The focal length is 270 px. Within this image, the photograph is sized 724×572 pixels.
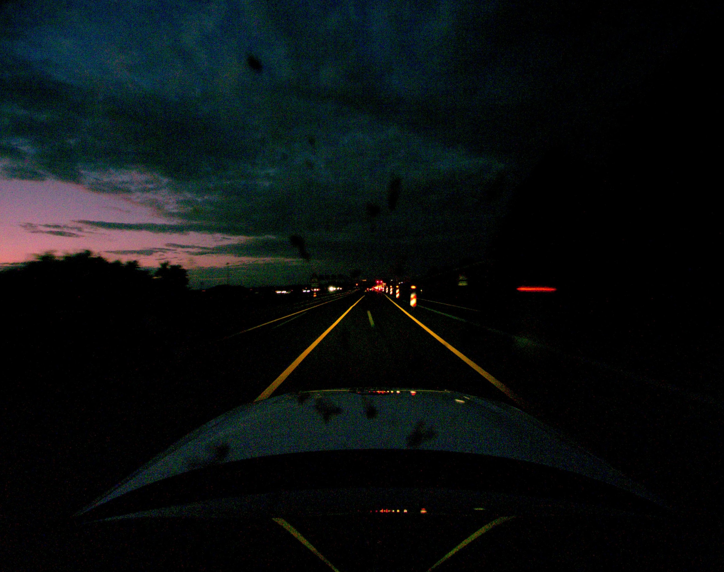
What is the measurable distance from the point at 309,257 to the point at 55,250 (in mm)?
39660

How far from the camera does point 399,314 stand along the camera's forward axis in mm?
14119

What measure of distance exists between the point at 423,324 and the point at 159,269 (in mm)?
65564

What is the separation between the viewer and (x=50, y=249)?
3779 cm

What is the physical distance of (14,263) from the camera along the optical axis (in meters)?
28.1

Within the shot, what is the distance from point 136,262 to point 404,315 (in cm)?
6521

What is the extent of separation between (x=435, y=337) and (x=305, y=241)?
2202 cm

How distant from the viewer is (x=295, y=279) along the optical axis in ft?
89.7

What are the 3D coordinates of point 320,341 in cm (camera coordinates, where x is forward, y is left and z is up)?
(752, 129, -156)

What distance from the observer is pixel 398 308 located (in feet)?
59.8

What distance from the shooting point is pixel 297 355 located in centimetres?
596

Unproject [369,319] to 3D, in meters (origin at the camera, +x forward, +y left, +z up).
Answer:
(12.11, -0.12, -1.56)

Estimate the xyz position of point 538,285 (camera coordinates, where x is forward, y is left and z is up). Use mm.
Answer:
(19252, -12148, -100)

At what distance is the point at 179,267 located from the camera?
188 ft

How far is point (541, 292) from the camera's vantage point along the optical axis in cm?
1819

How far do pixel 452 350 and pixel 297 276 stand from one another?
23.1m

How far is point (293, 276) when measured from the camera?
89.4 ft

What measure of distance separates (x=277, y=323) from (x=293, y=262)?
16537mm
